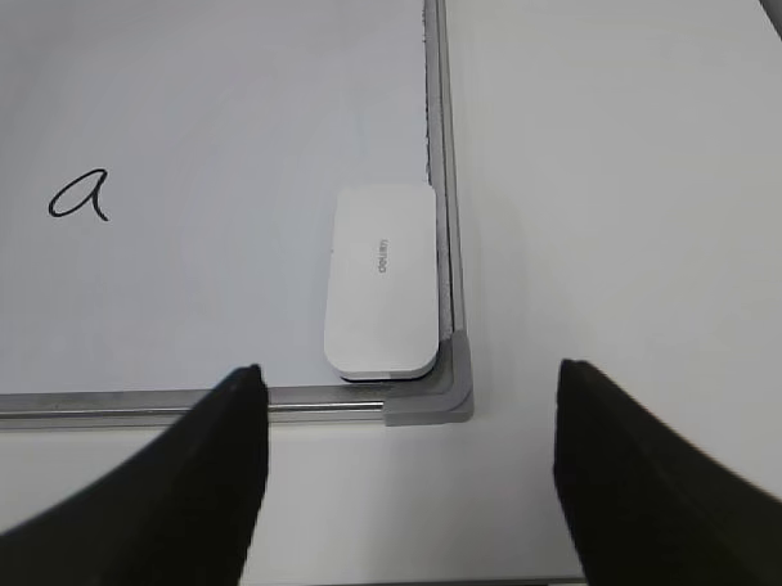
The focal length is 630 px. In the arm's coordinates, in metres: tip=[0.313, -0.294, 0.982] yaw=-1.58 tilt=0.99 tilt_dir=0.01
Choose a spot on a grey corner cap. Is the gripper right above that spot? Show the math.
Grey corner cap: at (439, 399)
Going straight down, the gripper lands at: (418, 566)
Gap right in the picture ≈ 0.013 m
Gap up in the picture ≈ 0.076 m
Picture right, in the arm's axes = (cos(yaw), sin(yaw)) = (cos(-1.58), sin(-1.58)) = (-0.009, -1.000)
Picture up, in the arm's axes = (-sin(yaw), cos(yaw)) = (1.000, -0.009)
Move = gap right × picture right + gap up × picture up = 0.013 × (-0.009, -1.000) + 0.076 × (1.000, -0.009) = (0.076, -0.014) m
Target = tip + move = (0.313, -0.294) + (0.076, -0.014) = (0.389, -0.308) m
Distance to move = √(0.076² + (-0.014)²) = 0.077 m
Lined up (within 0.02 m)? 0.077 ≥ 0.02, so no
